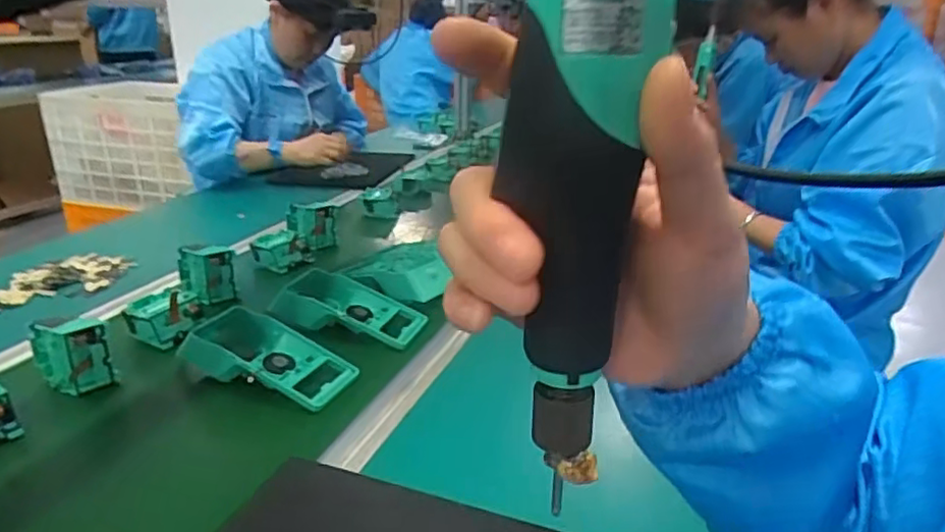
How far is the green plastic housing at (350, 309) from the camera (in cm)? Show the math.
Endpoints: (280, 290), (424, 326)
Real span ≈ 18.8 cm
Span in pixels = √((424 - 280)² + (326 - 290)²) = 148 px
Focal length ≈ 660 px
Depth = focal length · real span / span in pixels = 660 · 18.8 / 148 = 83.8 cm
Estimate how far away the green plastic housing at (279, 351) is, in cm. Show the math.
Endpoints: (189, 332), (352, 381)
Real span ≈ 18.7 cm
Span in pixels = √((352 - 189)² + (381 - 332)²) = 170 px
Depth = focal length · real span / span in pixels = 660 · 18.7 / 170 = 72.6 cm
